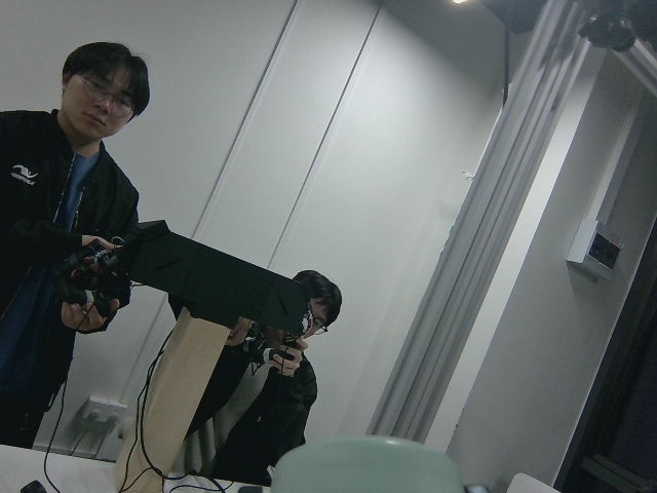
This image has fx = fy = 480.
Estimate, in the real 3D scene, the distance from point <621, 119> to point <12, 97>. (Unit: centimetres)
301.7

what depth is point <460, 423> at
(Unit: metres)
2.402

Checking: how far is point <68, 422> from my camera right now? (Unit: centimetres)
222.6

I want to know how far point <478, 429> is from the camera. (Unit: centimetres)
247.5

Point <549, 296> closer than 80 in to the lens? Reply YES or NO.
NO.

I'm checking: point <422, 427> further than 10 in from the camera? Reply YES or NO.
YES.

